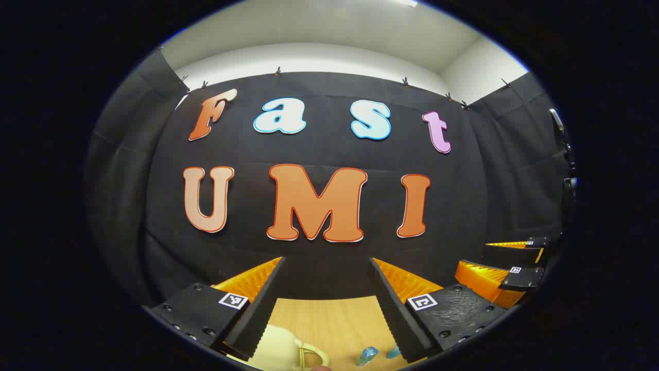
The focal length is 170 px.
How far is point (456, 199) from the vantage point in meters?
0.694

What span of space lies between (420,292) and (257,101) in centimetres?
91.3

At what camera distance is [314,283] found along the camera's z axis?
665 mm

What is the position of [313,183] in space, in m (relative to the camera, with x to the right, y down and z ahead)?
(-0.063, -0.024, 0.657)

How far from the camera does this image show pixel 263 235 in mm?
625

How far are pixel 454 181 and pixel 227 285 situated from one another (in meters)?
0.983

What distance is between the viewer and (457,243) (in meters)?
0.673

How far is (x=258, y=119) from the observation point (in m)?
0.644

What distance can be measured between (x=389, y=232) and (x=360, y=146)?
0.457m

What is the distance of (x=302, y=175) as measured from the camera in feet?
2.121

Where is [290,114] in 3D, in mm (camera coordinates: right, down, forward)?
(-177, -378, 657)

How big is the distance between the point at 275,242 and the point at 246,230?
14.0 cm

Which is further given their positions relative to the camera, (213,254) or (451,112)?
(451,112)

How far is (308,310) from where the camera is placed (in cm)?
57.8

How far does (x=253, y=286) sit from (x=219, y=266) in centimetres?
79.4

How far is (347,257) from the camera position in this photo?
0.676 m

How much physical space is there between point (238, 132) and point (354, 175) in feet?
1.879

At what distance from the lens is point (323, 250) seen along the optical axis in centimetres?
66.9

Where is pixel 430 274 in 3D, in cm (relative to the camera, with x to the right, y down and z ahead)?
(54.9, 52.6, 65.7)
